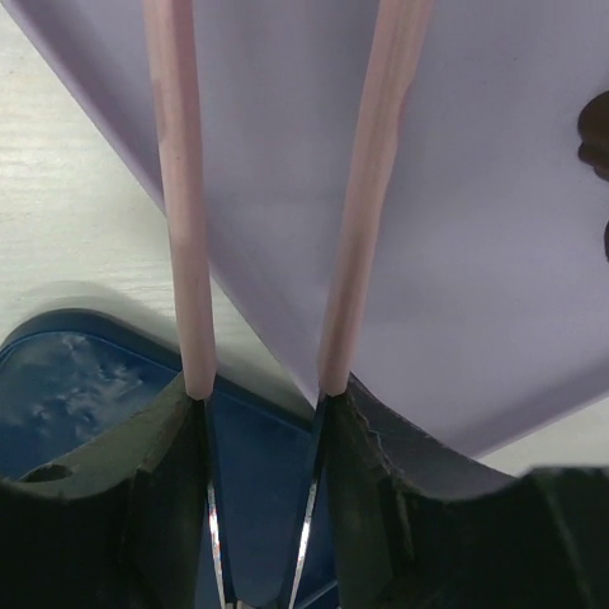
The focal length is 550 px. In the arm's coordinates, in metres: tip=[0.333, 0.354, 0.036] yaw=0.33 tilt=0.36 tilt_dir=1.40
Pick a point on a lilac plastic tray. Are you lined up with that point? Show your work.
Lilac plastic tray: pixel (510, 326)
Where the gripper would land: (257, 340)
Gap right in the image ~ 0.087 m
Gap up in the image ~ -0.011 m, after correcting for the viewing angle (in raw pixels, the point is above the landing spot)
Image right, in the arm's axes = (cos(yaw), sin(yaw)) = (cos(0.33), sin(0.33)) = (0.946, 0.324)
Image up, in the arm's axes = (-sin(yaw), cos(yaw)) = (-0.324, 0.946)
Move = gap right * image right + gap up * image up = 0.087 * (0.946, 0.324) + (-0.011) * (-0.324, 0.946) = (0.086, 0.018) m
Target = tip + move = (0.333, 0.354) + (0.086, 0.018) = (0.419, 0.372) m
Length of the move = sqrt(0.086**2 + 0.018**2) = 0.088 m
Lined up (within 0.02 m)? 0.088 >= 0.02, so no
